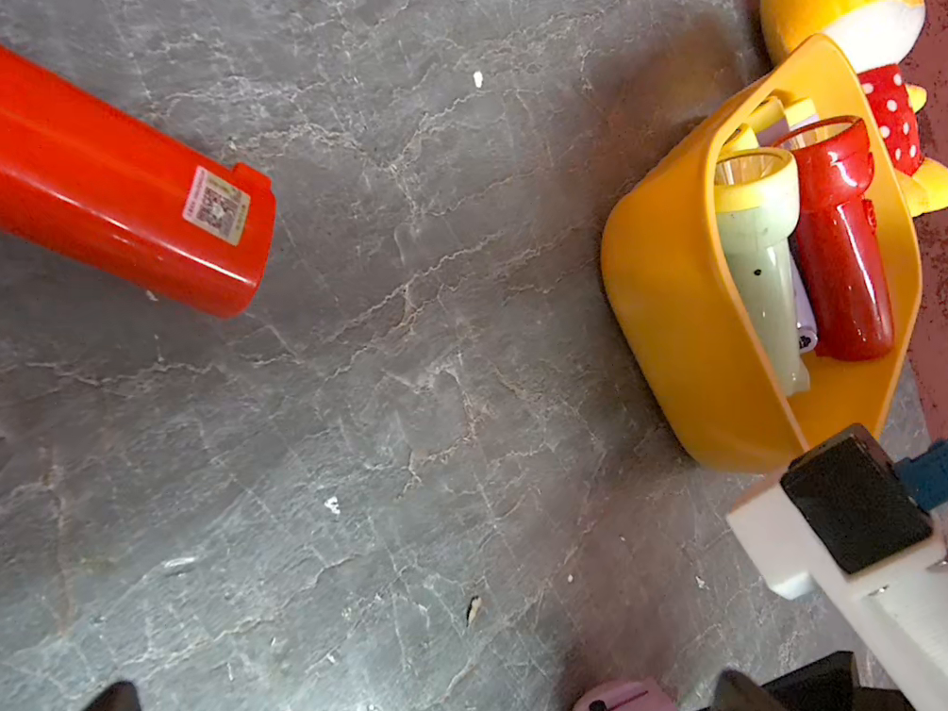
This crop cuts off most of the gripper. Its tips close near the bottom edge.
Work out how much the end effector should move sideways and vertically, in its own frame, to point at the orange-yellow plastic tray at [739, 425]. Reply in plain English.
Aligning the claw with the orange-yellow plastic tray at [739, 425] in the end effector's frame takes 13.4 centimetres to the right and 6.3 centimetres down.
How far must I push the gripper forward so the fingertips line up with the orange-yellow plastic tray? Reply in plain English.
16.8 centimetres ahead.
